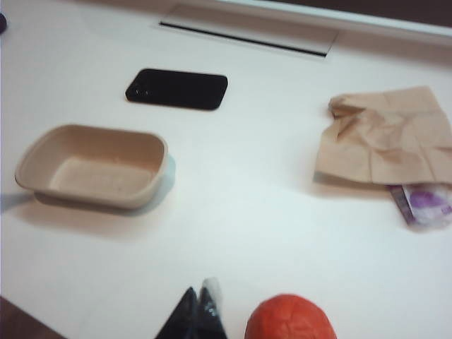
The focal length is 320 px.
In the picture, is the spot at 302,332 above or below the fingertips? below
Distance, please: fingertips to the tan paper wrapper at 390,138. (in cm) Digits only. 39.8
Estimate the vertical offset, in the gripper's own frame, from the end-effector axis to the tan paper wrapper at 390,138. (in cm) down 10.4
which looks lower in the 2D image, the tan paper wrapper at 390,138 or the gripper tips the gripper tips
